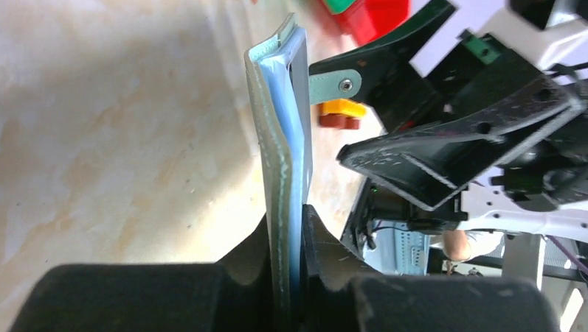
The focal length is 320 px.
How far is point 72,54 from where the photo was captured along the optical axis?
0.118 meters

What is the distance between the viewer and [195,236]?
0.184 m

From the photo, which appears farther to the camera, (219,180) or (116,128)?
(219,180)

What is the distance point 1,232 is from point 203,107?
109 mm

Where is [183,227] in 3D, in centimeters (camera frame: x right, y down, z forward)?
(-6.1, 3.4, 17.5)

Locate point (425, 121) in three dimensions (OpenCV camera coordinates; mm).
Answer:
(105, -35, 256)

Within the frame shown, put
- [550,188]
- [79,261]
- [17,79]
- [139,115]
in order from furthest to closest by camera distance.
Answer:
[550,188] → [139,115] → [79,261] → [17,79]

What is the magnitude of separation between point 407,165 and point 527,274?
1.158 meters

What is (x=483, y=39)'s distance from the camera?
0.765ft

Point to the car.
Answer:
[340,105]

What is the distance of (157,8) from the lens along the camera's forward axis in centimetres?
15.2

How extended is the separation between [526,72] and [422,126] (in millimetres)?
69

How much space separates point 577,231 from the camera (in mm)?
423

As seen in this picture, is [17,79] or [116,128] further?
[116,128]

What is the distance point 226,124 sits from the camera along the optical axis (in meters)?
0.204

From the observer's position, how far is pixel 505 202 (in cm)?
46.1

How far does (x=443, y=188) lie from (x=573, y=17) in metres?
0.130

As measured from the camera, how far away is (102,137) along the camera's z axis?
13.0cm
